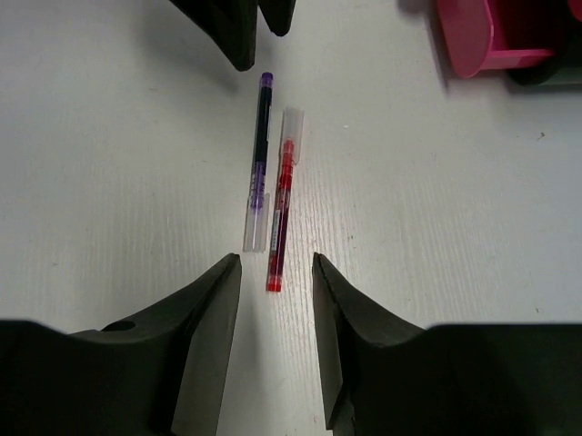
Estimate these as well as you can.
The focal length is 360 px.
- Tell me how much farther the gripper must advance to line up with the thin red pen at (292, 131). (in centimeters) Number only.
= 14.8
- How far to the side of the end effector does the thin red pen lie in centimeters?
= right: 0.6
